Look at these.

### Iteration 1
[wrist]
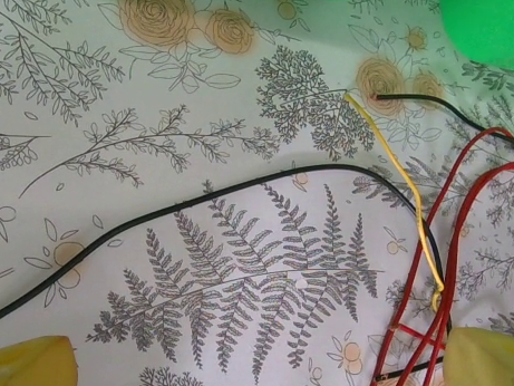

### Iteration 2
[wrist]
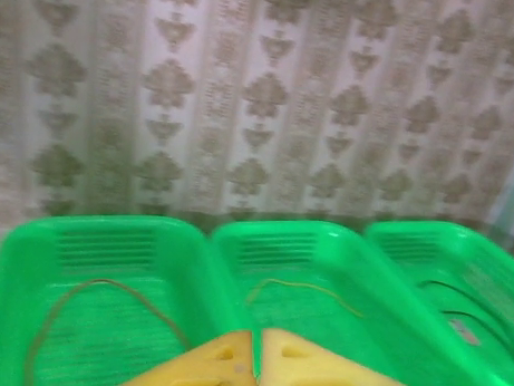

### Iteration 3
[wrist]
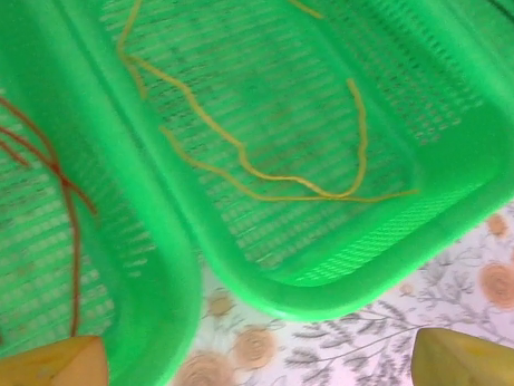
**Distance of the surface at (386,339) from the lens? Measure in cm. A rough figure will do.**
33 centimetres

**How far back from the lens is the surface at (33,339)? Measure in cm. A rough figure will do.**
27 centimetres

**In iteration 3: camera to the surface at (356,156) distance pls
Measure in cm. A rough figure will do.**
38 centimetres

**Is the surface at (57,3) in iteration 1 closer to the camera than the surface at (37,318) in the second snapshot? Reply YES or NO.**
YES

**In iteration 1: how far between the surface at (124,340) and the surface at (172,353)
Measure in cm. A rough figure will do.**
2 centimetres

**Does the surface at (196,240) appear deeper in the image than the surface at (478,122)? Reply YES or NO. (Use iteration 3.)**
NO

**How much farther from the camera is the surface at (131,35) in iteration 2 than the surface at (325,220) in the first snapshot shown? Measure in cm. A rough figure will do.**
30 centimetres

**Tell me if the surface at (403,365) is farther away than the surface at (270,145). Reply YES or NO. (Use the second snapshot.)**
NO

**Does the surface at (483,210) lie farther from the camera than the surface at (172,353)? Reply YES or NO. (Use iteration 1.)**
YES

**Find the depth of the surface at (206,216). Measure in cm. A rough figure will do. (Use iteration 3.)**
23 centimetres

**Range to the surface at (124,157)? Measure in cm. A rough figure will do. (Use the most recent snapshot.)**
23 centimetres

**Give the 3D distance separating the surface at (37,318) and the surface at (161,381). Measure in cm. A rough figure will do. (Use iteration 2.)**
56 centimetres

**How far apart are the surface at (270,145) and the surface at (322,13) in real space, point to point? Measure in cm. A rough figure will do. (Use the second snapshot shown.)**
20 centimetres

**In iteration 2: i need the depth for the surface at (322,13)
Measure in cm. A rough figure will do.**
60 centimetres

